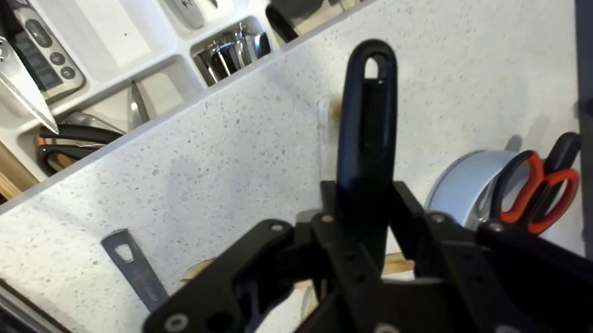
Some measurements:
Prompt: Calculate the distance from point (201, 143) to the potato peeler seen at (365, 134). Reply in plain English.
Response: approx 16.9 cm

Prompt: is the camera less than 9 cm away from point (351, 87)
Yes or no?
Response: no

Prompt: How far is the potato peeler seen at (365, 134) from where the picture was taken? Reply in plain English.
Response: 15.6 cm from the camera.

